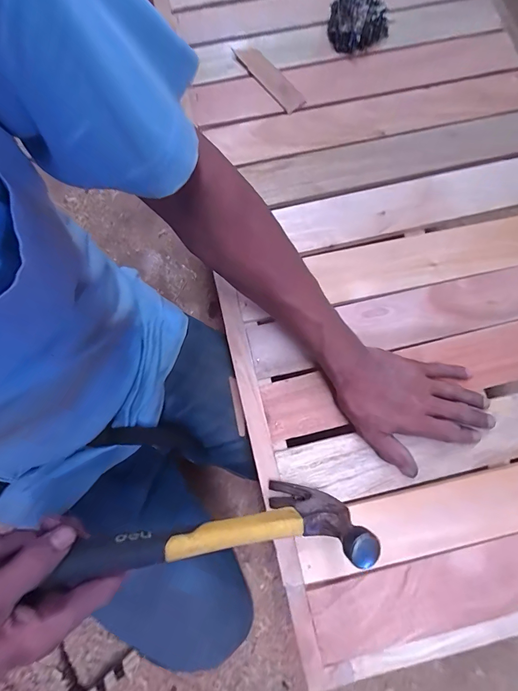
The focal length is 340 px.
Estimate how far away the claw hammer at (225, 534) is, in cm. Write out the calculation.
Edge pixels: (44, 579), (379, 555)
True span across the view ≈ 29.9 cm
Span in the image = √((379 − 44)² + (579 − 555)²) = 336 px
Depth = focal length × true span ÷ span in the image = 340 × 29.9 ÷ 336 = 30.3 cm
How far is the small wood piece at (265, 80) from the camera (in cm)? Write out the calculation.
Edge pixels: (242, 48), (299, 108)
True span across the view ≈ 13.0 cm
Span in the image = √((299 − 242)² + (108 − 48)²) = 83 px
Depth = focal length × true span ÷ span in the image = 340 × 13.0 ÷ 83 = 53.3 cm
